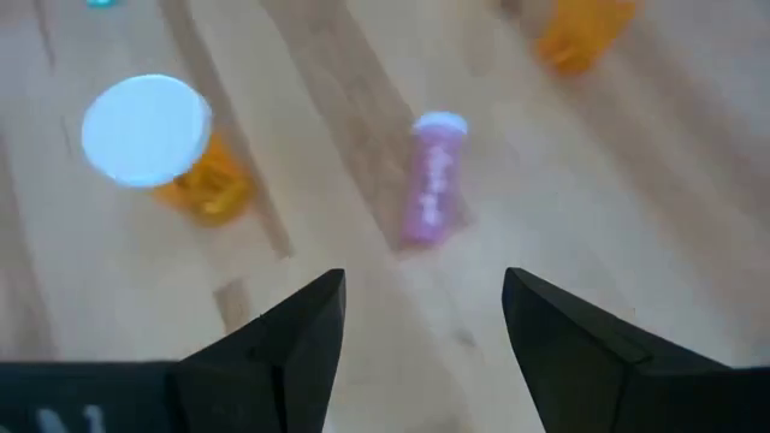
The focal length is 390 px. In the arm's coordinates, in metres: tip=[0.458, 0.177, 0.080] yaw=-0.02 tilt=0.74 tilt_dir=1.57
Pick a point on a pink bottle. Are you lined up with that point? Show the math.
Pink bottle: pixel (432, 181)
Spot straight below the gripper: (414, 319)
Gap right in the image: about 0.012 m
Gap up in the image: about 0.072 m
Image right, in the arm's axes = (cos(yaw), sin(yaw)) = (cos(-0.02), sin(-0.02)) = (1.000, -0.020)
Image up, in the arm's axes = (-sin(yaw), cos(yaw)) = (0.020, 1.000)
Move = gap right * image right + gap up * image up = 0.012 * (1.000, -0.020) + 0.072 * (0.020, 1.000) = (0.013, 0.072) m
Goal = tip + move = (0.458, 0.177) + (0.013, 0.072) = (0.471, 0.249) m
Length of the move = sqrt(0.013^2 + 0.072^2) = 0.073 m
Lined up (within 0.02 m)? 0.073 >= 0.02, so no
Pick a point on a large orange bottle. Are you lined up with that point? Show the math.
Large orange bottle: pixel (182, 158)
Spot straight below the gripper: (414, 319)
Gap right in the image: about -0.083 m
Gap up in the image: about 0.046 m
Image right, in the arm's axes = (cos(yaw), sin(yaw)) = (cos(-0.02), sin(-0.02)) = (1.000, -0.020)
Image up, in the arm's axes = (-sin(yaw), cos(yaw)) = (0.020, 1.000)
Move = gap right * image right + gap up * image up = -0.083 * (1.000, -0.020) + 0.046 * (0.020, 1.000) = (-0.082, 0.048) m
Goal = tip + move = (0.458, 0.177) + (-0.082, 0.048) = (0.376, 0.225) m
Length of the move = sqrt((-0.082)^2 + 0.048^2) = 0.095 m
Lined up (within 0.02 m)? 0.095 >= 0.02, so no
